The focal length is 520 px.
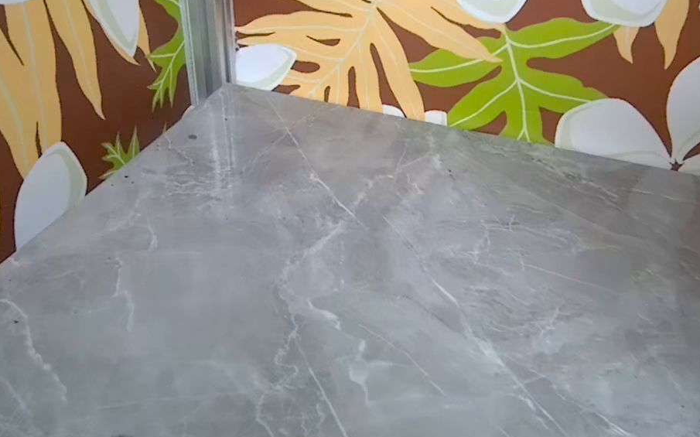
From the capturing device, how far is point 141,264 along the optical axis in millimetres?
329

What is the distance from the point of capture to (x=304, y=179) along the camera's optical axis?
40.9 centimetres

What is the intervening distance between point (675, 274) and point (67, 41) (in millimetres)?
454

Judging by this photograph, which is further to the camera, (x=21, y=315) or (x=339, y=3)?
(x=339, y=3)

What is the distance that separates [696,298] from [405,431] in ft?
0.710

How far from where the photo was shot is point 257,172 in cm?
41.4

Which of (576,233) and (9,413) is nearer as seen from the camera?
(9,413)

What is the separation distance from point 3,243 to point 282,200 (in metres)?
0.188

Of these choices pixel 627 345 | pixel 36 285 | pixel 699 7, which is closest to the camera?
pixel 627 345

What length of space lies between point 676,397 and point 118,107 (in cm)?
44.8

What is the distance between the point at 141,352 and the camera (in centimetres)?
28.0

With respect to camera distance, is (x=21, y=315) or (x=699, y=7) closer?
(x=21, y=315)

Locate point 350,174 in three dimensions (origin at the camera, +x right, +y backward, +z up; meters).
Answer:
(0.002, -0.417, 0.034)

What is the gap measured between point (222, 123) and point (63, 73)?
127 mm

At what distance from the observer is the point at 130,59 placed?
1.497 feet

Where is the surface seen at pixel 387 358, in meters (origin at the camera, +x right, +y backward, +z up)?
(0.021, -0.282, -0.069)

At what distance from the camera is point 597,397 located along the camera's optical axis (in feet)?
0.871

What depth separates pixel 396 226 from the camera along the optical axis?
0.370m

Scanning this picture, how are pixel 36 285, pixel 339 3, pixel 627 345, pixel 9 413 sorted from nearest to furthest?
1. pixel 9 413
2. pixel 627 345
3. pixel 36 285
4. pixel 339 3

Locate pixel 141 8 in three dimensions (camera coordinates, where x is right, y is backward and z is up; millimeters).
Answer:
(-177, -455, 171)

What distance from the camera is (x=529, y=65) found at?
18.60 inches

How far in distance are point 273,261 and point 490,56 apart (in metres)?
0.287

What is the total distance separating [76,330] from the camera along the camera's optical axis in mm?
291
